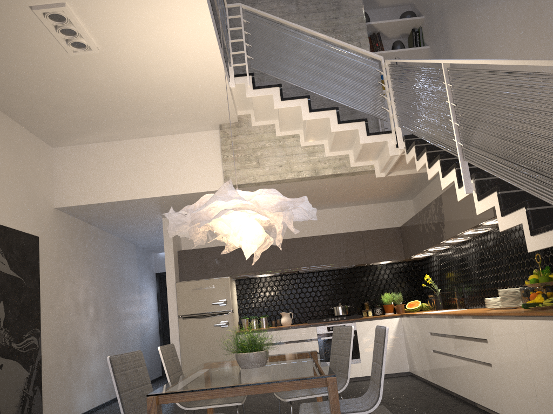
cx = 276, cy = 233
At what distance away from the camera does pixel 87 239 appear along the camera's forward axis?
23.5ft

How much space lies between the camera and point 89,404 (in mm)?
6612

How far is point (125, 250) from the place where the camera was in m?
8.83

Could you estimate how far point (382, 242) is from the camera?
754 cm

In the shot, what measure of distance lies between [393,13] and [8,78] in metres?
5.22

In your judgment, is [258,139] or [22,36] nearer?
[22,36]

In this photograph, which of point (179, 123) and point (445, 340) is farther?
point (179, 123)

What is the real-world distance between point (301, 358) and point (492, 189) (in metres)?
1.81

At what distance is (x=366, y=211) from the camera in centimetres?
799

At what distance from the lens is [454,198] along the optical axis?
515cm

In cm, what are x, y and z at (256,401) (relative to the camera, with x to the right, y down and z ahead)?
(-26, 217, 617)

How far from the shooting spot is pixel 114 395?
24.7 feet

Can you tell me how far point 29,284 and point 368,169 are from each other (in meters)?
4.18

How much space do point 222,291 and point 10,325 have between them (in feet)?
9.66

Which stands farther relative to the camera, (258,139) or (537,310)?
(258,139)

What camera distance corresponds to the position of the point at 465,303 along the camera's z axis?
609 cm

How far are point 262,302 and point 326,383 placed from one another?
5.27 metres

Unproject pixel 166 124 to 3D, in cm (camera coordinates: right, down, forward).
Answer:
(-138, -136, 597)

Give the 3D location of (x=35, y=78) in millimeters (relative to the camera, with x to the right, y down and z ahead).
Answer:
(-2328, -1498, 4617)

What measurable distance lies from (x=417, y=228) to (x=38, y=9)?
16.7 ft

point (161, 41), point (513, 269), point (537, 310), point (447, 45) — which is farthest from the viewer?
point (447, 45)

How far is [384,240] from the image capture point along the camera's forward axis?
24.8ft

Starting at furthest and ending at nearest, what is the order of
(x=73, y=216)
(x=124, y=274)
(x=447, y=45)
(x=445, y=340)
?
(x=124, y=274)
(x=73, y=216)
(x=447, y=45)
(x=445, y=340)
